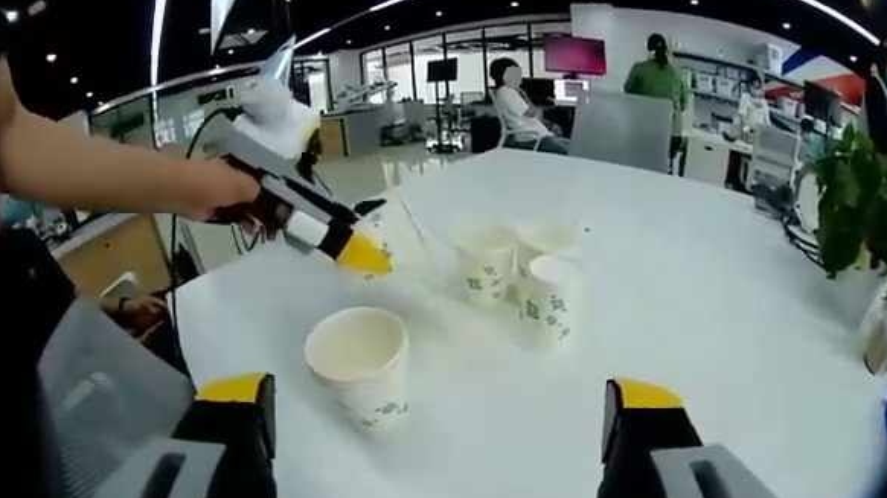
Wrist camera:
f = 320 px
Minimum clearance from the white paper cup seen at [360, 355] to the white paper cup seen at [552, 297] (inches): 4.8
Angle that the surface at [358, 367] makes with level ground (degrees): 10
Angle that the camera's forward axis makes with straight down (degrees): 62
